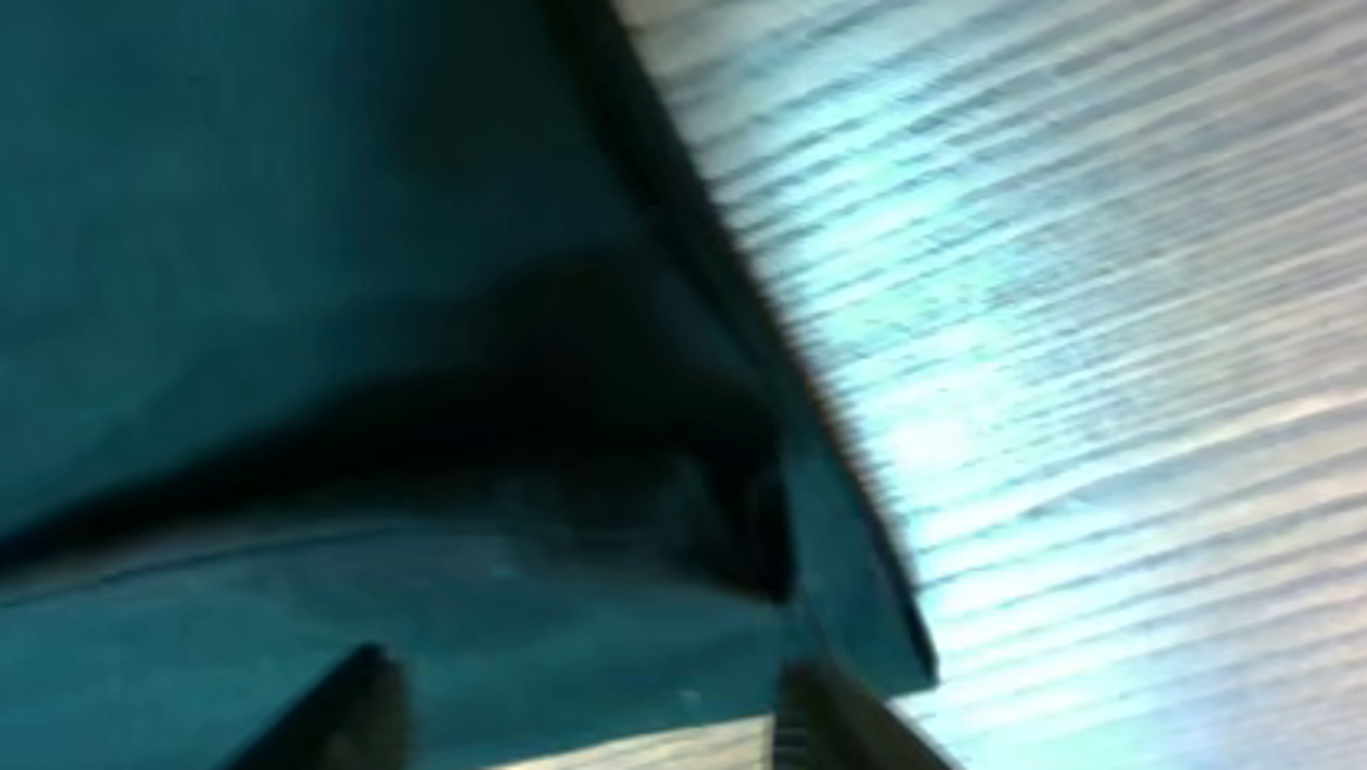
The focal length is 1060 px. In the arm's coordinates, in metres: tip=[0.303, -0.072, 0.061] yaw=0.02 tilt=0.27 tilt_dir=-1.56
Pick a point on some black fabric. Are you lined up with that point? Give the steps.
Black fabric: pixel (164, 340)
Where the gripper would land: (592, 256)
Gap right in the picture ≈ -0.064 m
Gap up in the picture ≈ -0.017 m
Picture right, in the arm's axes = (cos(yaw), sin(yaw)) = (cos(0.02), sin(0.02)) = (1.000, 0.020)
Picture up, in the arm's axes = (-sin(yaw), cos(yaw)) = (-0.020, 1.000)
Move = gap right × picture right + gap up × picture up = -0.064 × (1.000, 0.020) + (-0.017) × (-0.020, 1.000) = (-0.064, -0.018) m
Goal = tip + move = (0.303, -0.072) + (-0.064, -0.018) = (0.239, -0.090) m
Distance to move = √((-0.064)² + (-0.018)²) = 0.066 m
Lined up (within 0.02 m)? 0.066 ≥ 0.02, so no
